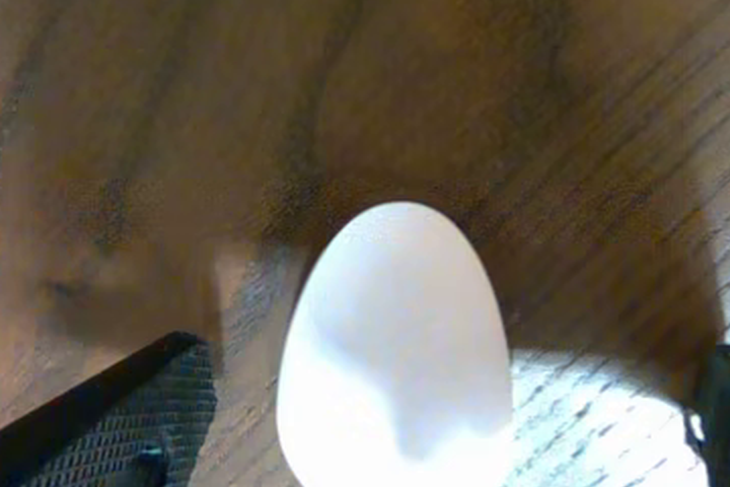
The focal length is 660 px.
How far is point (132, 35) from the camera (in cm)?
9.0
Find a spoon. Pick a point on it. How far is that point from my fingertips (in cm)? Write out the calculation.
Where the fingertips would meet: pixel (448, 393), depth ~ 9.5 cm
Spoon: pixel (396, 364), depth ~ 9.7 cm
Forward = object depth - fingertip depth = 9.7 - 9.5 = 0.2 cm
Right of the fingertips ~ -0.8 cm
Down from the fingertips ~ -0.3 cm
Straight-line distance = sqrt(forward**2 + right**2 + down**2) = sqrt(0.2**2 + (-0.8)**2 + (-0.3)**2) = 0.9 cm
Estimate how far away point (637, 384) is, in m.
0.10
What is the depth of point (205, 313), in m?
0.10
